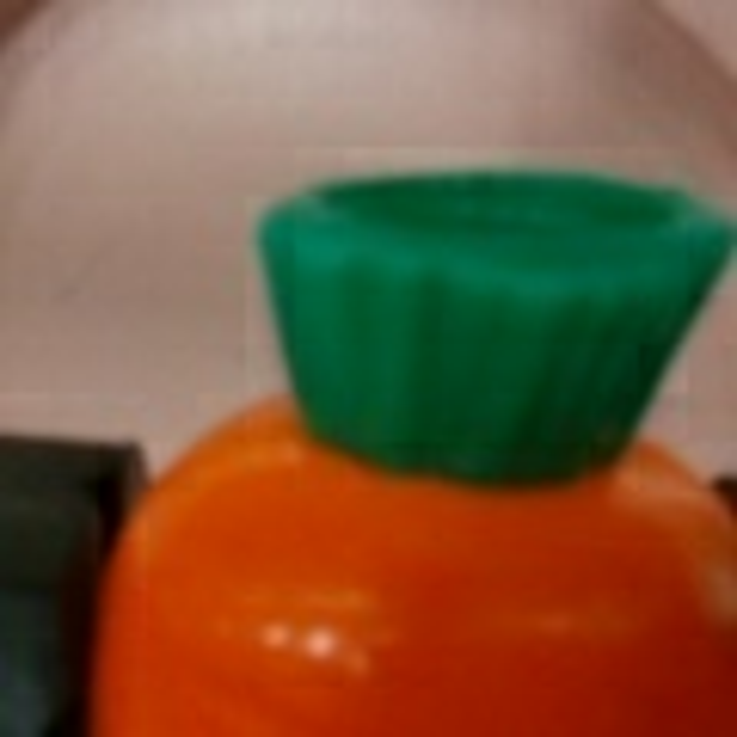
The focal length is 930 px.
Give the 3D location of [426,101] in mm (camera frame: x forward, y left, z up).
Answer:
(102, -3, 32)

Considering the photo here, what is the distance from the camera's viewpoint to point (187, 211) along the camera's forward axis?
10.8 centimetres

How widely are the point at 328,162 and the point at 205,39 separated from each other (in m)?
0.019

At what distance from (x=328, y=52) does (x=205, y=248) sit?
2.6cm

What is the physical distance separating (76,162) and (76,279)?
14 millimetres

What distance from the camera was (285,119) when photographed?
0.104 meters

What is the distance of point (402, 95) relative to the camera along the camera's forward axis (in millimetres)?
102

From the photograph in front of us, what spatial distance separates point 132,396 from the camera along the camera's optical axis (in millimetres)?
114

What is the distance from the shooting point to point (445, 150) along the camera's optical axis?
0.102m

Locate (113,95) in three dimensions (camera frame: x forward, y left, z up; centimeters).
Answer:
(10.5, 3.2, 3.4)

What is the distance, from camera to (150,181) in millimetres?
108

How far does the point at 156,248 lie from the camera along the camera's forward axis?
110 millimetres

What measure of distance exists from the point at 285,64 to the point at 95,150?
0.079ft

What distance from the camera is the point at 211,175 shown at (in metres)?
0.107

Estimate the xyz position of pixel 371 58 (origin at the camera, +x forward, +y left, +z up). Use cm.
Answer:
(10.2, 0.3, 3.7)

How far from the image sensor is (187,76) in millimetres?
104
